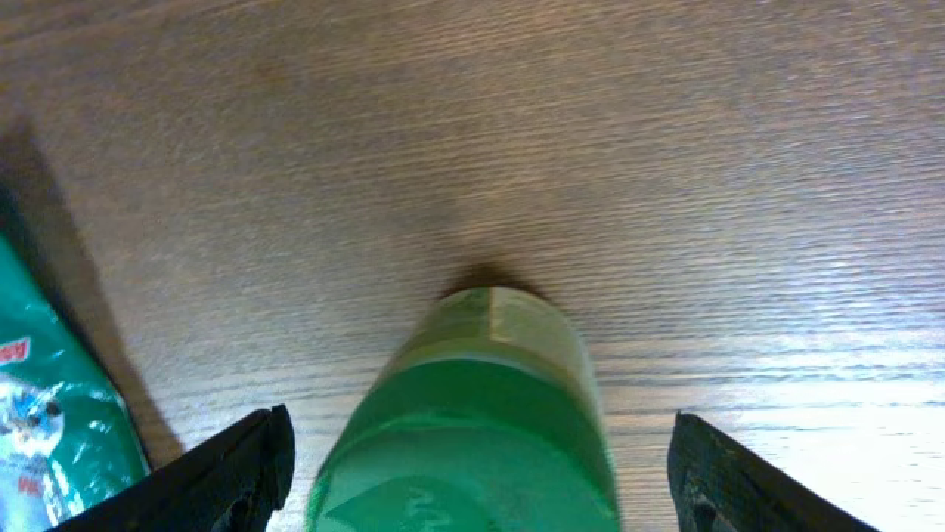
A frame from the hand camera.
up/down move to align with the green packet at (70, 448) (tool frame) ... down: 2.9 inches
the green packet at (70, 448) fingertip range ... 7.4 inches
